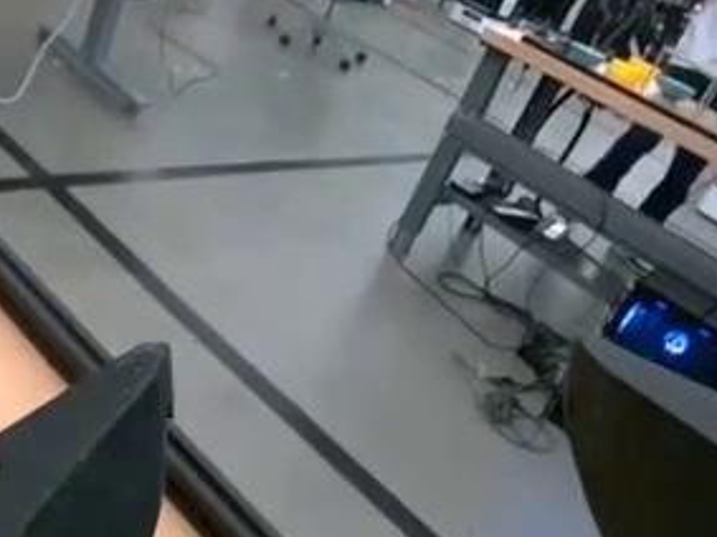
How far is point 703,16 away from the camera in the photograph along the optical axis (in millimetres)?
2769

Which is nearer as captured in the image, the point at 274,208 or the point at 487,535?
the point at 487,535

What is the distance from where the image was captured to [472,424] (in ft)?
7.125

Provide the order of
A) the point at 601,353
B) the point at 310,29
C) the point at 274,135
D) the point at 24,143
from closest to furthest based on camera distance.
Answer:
the point at 601,353, the point at 24,143, the point at 274,135, the point at 310,29

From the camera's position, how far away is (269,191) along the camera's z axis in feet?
9.517

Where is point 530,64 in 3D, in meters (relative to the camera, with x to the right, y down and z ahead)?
(0.509, -0.613, 2.495)

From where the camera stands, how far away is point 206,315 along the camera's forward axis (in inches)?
82.74

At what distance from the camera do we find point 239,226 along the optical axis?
8.468 ft

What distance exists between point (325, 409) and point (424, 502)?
318 millimetres

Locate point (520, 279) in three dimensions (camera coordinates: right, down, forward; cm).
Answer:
(57.2, 3.8, 302.6)

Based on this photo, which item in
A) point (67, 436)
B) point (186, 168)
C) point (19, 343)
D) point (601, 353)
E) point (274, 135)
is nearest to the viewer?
point (67, 436)

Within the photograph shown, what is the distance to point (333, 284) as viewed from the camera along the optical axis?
2507 mm

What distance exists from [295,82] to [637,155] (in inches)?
79.03

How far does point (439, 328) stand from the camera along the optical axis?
254.5 centimetres

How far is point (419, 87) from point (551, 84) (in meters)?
2.202

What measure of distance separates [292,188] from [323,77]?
1.570m

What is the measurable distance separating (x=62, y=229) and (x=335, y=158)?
4.895 ft

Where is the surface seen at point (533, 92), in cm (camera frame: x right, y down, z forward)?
(60.6, -62.2, 293.8)

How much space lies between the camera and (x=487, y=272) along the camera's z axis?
9.797 feet

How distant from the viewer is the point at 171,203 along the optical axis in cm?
252.9

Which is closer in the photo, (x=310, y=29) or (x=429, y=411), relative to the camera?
(x=429, y=411)

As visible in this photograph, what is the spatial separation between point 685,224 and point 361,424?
125.6 cm

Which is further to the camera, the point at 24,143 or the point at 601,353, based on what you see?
the point at 24,143
